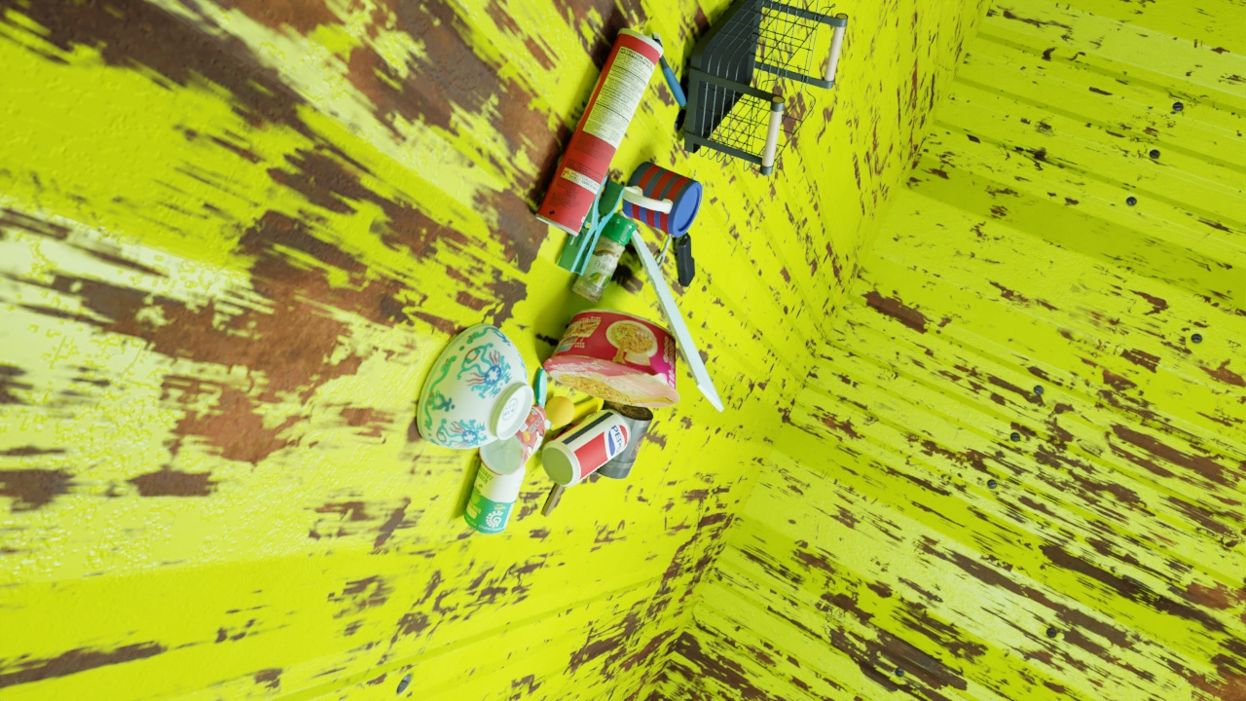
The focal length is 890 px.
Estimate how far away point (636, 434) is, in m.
1.379
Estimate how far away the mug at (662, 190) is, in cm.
113.0
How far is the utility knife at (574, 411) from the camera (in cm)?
128.5
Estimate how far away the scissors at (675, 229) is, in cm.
131.0
